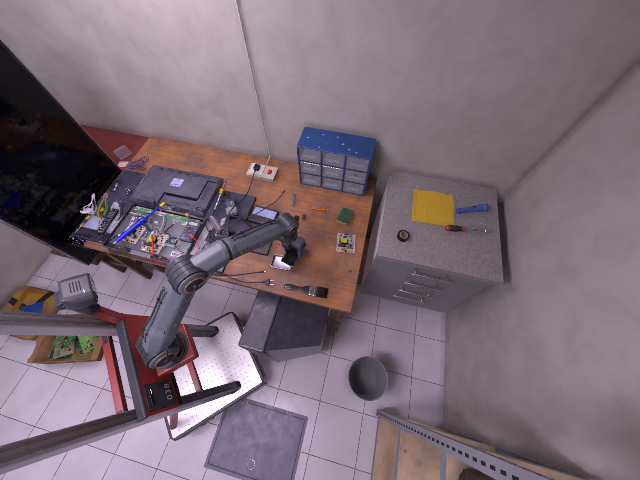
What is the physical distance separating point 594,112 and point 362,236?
42.02 inches

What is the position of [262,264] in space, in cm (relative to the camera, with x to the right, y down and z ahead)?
(-30.2, 12.9, 140.8)

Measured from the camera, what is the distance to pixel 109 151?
1828 mm

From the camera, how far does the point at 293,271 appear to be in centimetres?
138.9

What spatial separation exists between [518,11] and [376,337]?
72.79 inches

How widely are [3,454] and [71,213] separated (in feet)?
4.060

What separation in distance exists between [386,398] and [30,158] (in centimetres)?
236.3

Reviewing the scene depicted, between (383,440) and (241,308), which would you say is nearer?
(383,440)

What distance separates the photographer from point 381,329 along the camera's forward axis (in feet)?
6.567

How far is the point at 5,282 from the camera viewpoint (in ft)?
6.655

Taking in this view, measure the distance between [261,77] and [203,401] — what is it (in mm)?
1612

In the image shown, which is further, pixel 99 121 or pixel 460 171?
pixel 99 121

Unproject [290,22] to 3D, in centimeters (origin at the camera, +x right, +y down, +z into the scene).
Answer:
(-11.8, -87.0, 107.1)

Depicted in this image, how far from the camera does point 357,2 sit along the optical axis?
0.965 meters

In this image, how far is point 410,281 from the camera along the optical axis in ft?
5.199

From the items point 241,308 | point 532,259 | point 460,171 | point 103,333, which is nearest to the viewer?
point 103,333

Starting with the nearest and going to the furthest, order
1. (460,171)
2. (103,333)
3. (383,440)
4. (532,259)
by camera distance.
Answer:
1. (103,333)
2. (532,259)
3. (460,171)
4. (383,440)

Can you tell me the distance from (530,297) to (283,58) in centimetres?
153.1

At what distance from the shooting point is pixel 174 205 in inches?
59.89

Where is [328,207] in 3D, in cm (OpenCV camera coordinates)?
(5.0, -19.2, 158.2)

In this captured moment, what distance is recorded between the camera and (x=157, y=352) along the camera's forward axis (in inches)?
39.56

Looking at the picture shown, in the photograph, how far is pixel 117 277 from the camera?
2197mm

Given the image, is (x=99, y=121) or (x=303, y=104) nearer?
(x=303, y=104)
